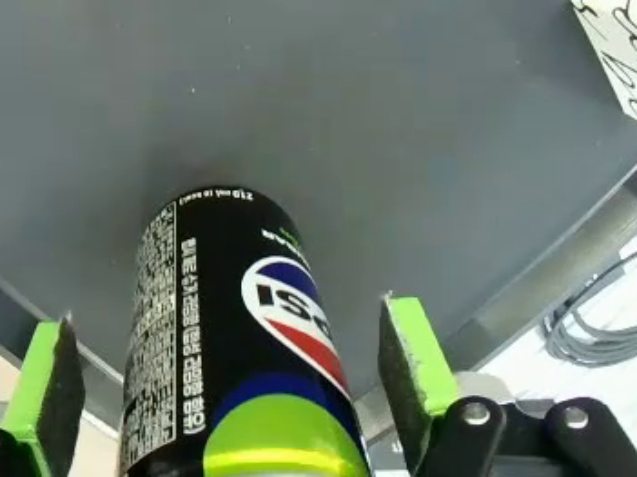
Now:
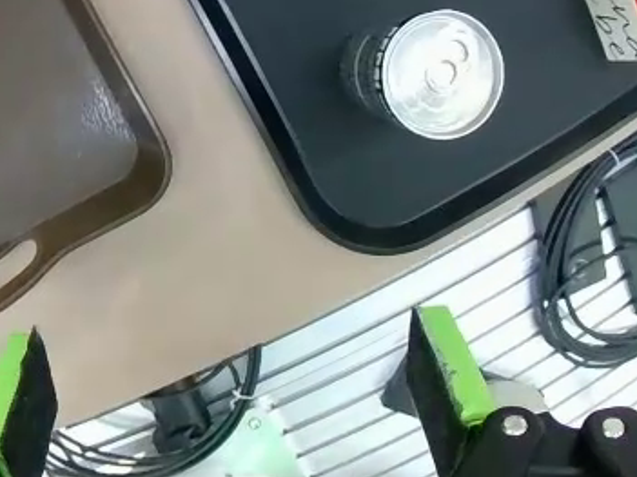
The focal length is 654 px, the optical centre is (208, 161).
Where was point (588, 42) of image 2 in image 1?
[591, 94]
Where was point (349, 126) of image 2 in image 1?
hidden
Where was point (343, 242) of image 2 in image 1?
hidden
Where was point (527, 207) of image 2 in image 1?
hidden
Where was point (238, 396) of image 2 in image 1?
out of view
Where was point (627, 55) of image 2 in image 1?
out of view
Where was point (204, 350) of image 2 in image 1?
out of view
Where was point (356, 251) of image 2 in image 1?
hidden
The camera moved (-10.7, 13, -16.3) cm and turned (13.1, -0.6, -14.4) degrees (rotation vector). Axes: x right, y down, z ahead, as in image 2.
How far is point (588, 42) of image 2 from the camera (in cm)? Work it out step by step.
In image 1: (591, 94)
Lens distortion: too large to triangulate
Estimated depth ≈ 35.8 cm
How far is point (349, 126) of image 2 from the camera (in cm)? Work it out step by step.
In image 1: hidden, so can't triangulate
Estimated depth ≈ 37.1 cm
